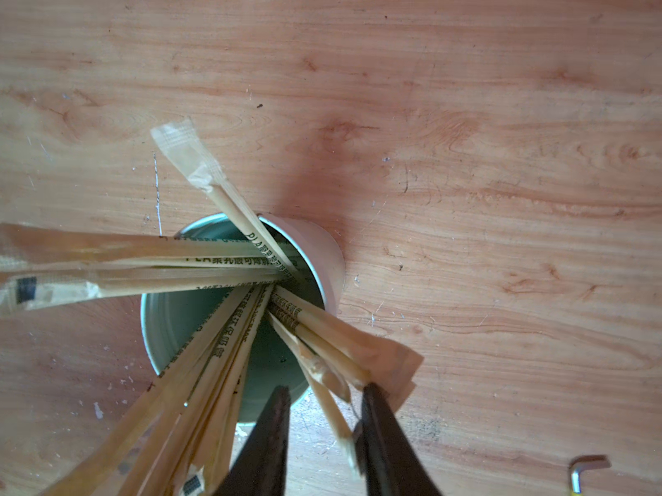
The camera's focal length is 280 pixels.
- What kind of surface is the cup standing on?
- A wood-grain tabletop
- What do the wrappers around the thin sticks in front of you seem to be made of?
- Thin, translucent plastic or paper
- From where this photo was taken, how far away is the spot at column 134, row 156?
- 30.9 cm.
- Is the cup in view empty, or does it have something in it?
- It is holding several long, thin wrapped items that stick out over its rim.
